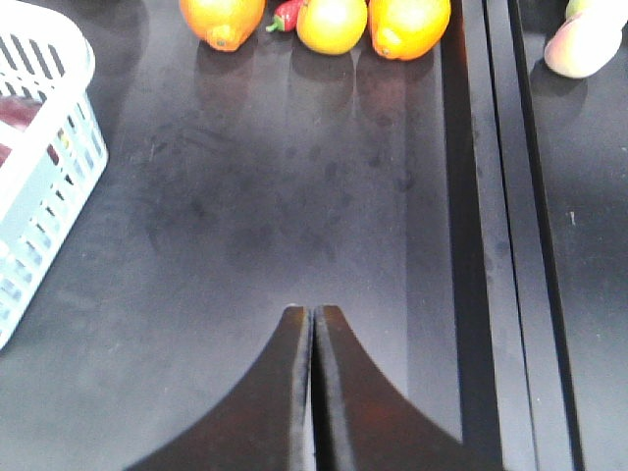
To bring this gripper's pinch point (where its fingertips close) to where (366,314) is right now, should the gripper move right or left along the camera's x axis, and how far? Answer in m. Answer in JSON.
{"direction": "right", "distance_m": 0.047}

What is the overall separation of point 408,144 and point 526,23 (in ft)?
0.90

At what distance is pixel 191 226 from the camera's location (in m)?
0.47

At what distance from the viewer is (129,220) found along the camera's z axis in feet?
1.53

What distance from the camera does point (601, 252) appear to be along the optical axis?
49.1 cm

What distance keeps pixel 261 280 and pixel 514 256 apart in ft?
0.74

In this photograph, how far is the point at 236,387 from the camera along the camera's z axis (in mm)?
80

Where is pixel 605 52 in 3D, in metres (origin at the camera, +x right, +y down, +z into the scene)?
(0.337, -0.193, 0.568)

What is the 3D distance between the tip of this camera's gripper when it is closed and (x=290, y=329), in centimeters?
2.1

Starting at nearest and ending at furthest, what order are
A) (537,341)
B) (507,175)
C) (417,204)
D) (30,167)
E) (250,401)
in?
(250,401)
(30,167)
(537,341)
(507,175)
(417,204)

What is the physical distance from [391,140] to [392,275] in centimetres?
16.0

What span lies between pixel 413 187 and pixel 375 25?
196 millimetres

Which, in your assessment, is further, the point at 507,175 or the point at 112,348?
the point at 507,175

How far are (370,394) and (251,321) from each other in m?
0.37

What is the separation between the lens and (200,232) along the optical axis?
467 millimetres

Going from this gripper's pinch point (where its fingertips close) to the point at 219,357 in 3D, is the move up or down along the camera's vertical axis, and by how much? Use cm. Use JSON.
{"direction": "down", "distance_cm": 8.9}

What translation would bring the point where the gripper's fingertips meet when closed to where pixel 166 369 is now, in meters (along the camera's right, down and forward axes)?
(-0.125, 0.097, 0.287)

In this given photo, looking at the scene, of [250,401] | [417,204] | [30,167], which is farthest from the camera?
[417,204]

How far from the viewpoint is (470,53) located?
524 millimetres

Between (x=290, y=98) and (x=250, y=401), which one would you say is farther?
(x=290, y=98)

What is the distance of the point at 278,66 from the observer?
575 millimetres

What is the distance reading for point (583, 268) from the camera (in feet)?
1.58

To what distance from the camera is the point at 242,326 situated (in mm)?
430

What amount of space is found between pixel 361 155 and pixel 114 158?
257 millimetres

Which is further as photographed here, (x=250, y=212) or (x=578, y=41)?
(x=578, y=41)

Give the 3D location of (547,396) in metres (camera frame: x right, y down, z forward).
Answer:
(0.176, 0.136, 0.372)

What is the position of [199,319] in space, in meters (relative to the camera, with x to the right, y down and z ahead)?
(-0.102, 0.090, 0.429)
